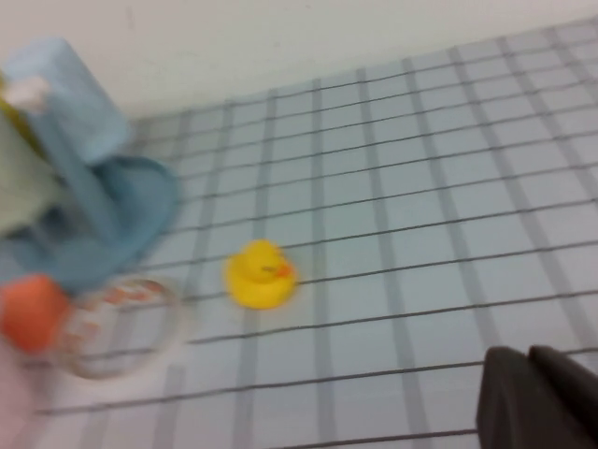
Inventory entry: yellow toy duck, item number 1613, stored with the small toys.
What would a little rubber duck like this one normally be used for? Playing with in the bath
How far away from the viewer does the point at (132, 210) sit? 51.3 centimetres
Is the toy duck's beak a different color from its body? Yes, it is.
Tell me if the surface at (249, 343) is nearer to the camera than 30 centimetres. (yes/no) No
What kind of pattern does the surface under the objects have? It has a grid of dark lines on a pale background.
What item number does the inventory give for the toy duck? The inventory lists the toy duck as item number 1613.
